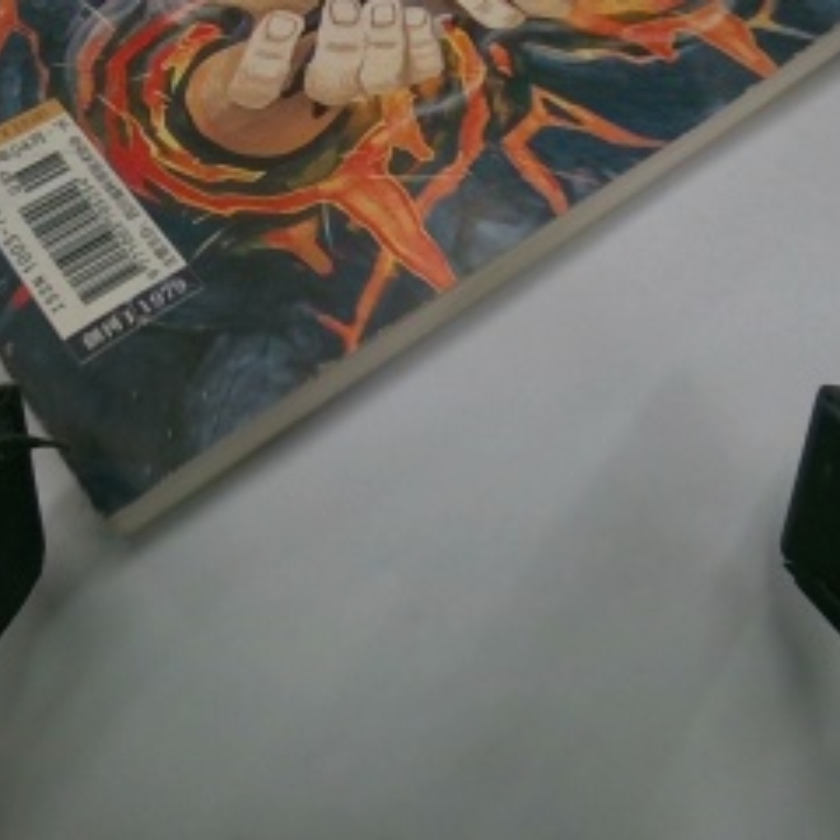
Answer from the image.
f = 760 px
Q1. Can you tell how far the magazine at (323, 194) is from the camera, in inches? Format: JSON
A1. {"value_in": 4.7}

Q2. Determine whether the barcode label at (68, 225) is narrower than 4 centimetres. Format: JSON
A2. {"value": true}

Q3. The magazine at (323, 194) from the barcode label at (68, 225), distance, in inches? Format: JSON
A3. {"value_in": 1.6}

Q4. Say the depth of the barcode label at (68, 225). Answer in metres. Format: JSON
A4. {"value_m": 0.117}

